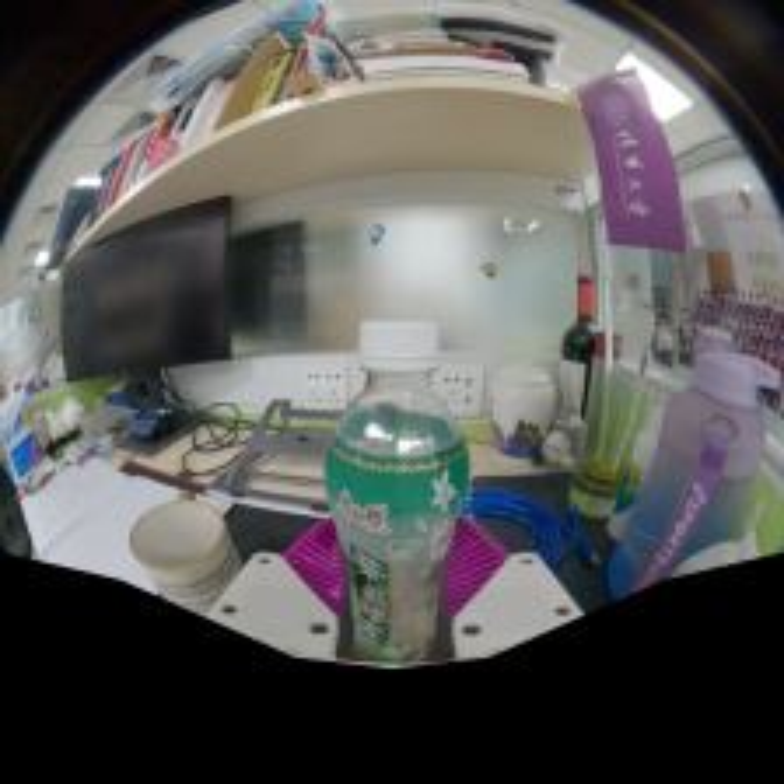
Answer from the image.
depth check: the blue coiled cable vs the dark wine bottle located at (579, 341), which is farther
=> the dark wine bottle
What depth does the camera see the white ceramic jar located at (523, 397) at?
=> 37.9 cm
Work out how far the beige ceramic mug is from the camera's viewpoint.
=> 19.1 cm
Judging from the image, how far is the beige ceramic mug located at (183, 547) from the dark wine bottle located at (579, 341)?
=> 54.2 cm
